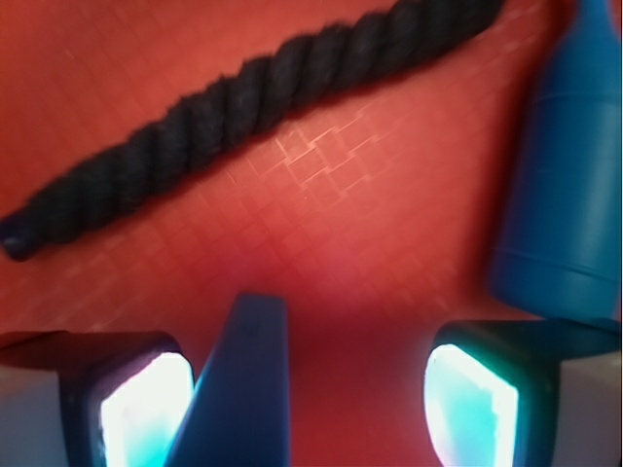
Prompt: Depth reading at point column 14, row 186? Measure in meters. Just the number.
Response: 0.088

Prompt: At what distance from the camera does point column 423, row 329 appear? Measure in meters. Just the number.
Response: 0.100

Prompt: What's the distance to point column 459, row 73 from the camera position? Measure in meters. Just the number.
Response: 0.092

Prompt: How far is point column 79, row 46 located from point column 459, row 73? Measure in meters. Just the number.
Response: 0.112

Prompt: Estimate depth: point column 253, row 238. Measure in meters. Just the number.
Response: 0.094

